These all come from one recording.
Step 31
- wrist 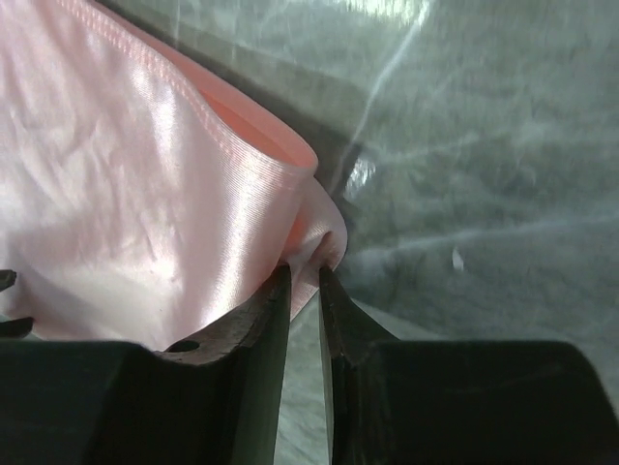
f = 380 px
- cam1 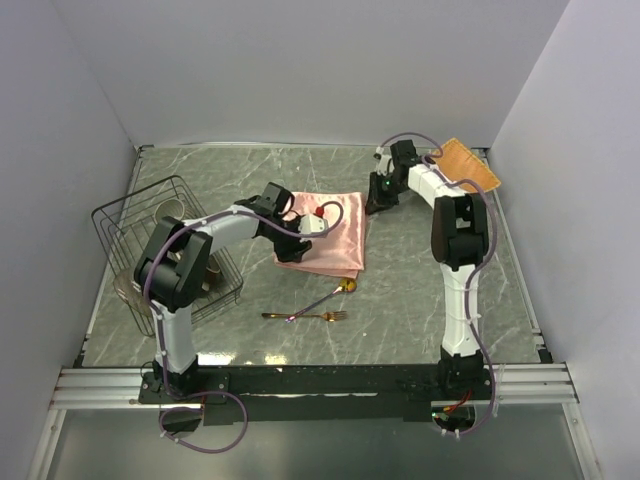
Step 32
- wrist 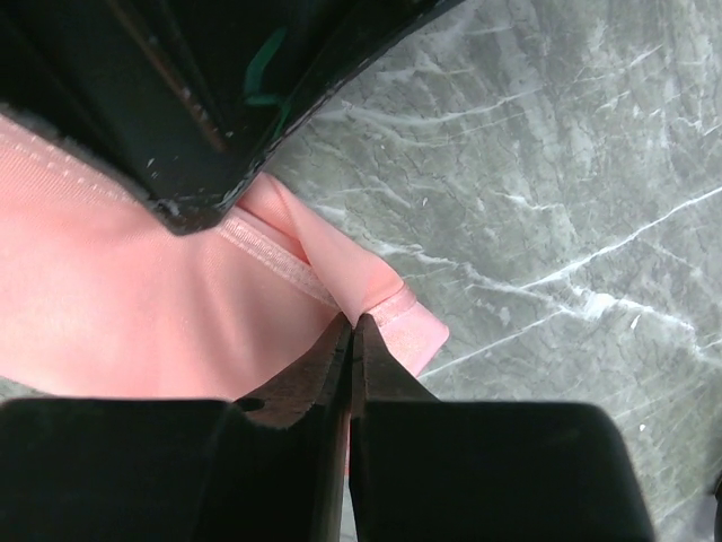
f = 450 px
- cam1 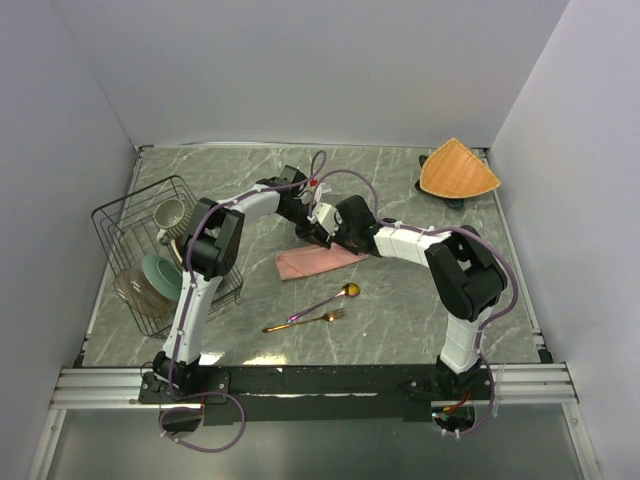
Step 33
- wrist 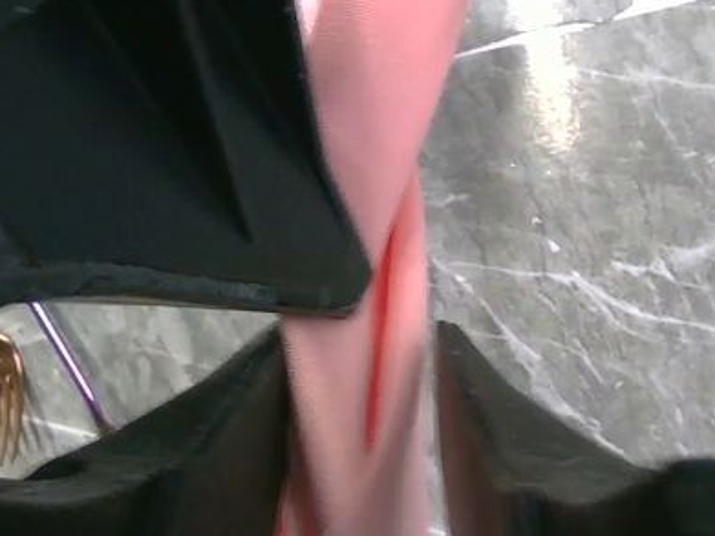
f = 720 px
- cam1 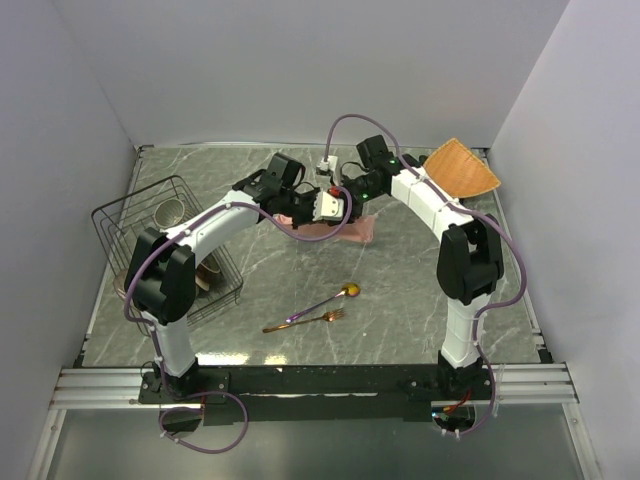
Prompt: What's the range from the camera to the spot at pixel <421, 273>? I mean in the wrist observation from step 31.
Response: Around 13 cm

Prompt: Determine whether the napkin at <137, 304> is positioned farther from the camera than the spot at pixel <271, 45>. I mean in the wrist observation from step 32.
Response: Yes

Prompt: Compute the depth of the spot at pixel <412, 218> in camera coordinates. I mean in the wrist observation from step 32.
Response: Around 16 cm

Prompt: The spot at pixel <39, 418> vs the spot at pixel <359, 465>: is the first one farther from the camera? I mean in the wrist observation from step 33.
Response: Yes

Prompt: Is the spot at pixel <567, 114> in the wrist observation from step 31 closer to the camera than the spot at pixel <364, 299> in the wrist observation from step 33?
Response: Yes

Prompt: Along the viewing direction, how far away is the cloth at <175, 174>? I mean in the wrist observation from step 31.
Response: Around 16 cm

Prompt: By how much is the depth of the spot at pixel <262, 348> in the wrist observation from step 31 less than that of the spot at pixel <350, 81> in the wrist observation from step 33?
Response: 5 cm

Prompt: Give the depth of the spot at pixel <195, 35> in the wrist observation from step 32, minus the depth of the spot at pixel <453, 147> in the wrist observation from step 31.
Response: -4 cm

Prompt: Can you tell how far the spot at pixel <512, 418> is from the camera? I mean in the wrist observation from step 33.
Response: Around 9 cm

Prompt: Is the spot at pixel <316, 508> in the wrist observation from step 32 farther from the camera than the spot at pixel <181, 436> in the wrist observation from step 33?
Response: No

